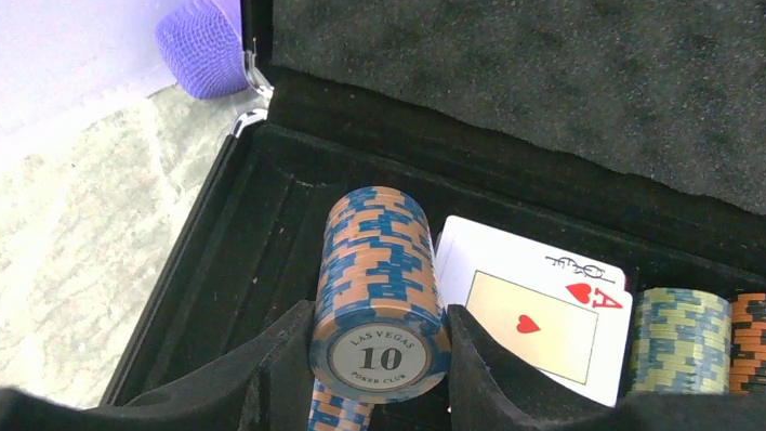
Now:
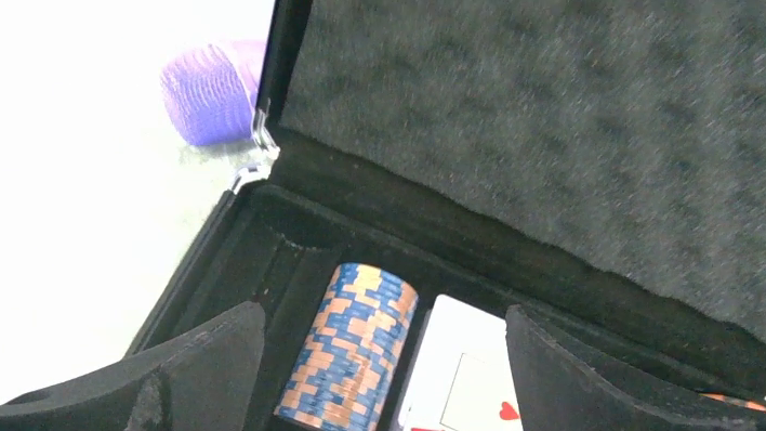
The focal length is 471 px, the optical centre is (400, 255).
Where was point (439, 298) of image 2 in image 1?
[449, 219]
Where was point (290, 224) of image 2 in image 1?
[296, 163]
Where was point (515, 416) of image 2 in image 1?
[533, 329]
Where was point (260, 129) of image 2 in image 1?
[251, 70]
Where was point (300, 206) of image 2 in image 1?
[299, 141]
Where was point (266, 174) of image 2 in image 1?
[264, 115]
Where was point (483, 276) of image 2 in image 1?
[491, 192]
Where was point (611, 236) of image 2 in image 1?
[627, 134]
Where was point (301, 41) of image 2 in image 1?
out of view
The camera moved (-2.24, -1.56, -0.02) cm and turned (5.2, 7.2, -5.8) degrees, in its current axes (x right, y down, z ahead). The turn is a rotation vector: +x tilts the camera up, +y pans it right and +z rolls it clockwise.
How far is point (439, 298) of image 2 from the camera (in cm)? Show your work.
Same point in image 1: (449, 219)
Lens distortion: small
Corrected for the turn = (449, 219) rotated by (-5.2, -7.2, 5.8) degrees = (391, 264)
Disparity in x = 391 − 439 = -48 px
Pixels from centre = 391 − 400 = -9 px
Depth = (focal length × move right − pixels from centre × move ahead) / disparity = (471 × (-2.24) − (-9) × (-0.02)) / (-48) = (-1055.04 − 0.18) / (-48) = -1055.22 / (-48) = 22.0 cm
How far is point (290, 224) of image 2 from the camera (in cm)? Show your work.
Same point in image 1: (296, 163)
Lens distortion: small
Corrected for the turn = (296, 163) rotated by (-5.2, -7.2, 5.8) degrees = (242, 191)
Disparity in x = 242 − 290 = -48 px
Pixels from centre = 242 − 400 = -158 px
Depth = (focal length × move right − pixels from centre × move ahead) / disparity = (471 × (-2.24) − (-158) × (-0.02)) / (-48) = (-1055.04 − 3.16) / (-48) = -1058.2 / (-48) = 22.0 cm
